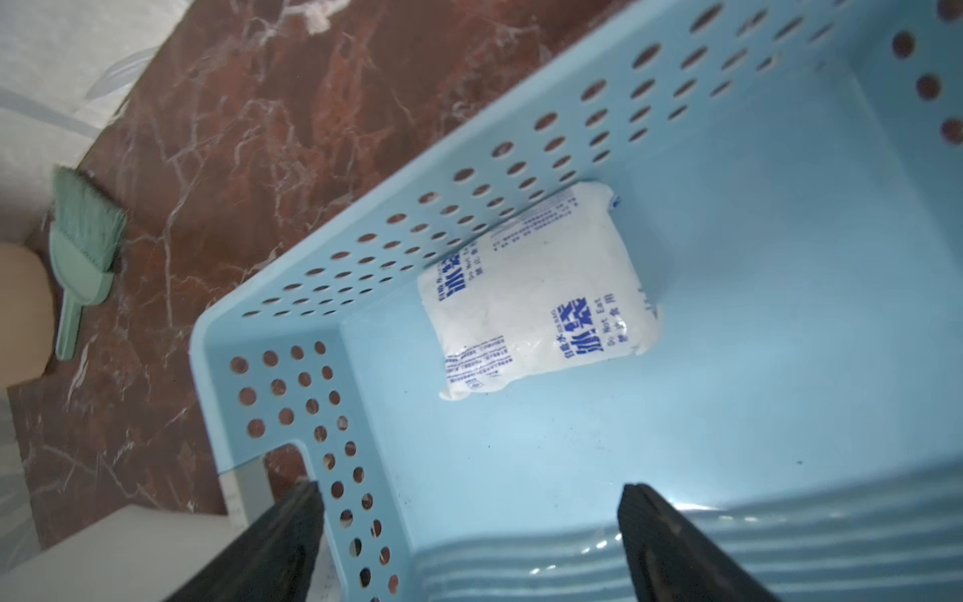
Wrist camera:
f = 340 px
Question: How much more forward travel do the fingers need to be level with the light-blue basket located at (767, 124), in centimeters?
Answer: 9.3

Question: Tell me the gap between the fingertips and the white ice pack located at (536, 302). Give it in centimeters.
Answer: 7.8

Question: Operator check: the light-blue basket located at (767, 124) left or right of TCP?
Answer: right

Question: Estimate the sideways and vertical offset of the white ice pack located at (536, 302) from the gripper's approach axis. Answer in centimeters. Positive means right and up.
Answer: 2.7, 2.3

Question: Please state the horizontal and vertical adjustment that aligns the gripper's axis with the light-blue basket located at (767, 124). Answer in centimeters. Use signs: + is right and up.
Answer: 12.1, 8.7

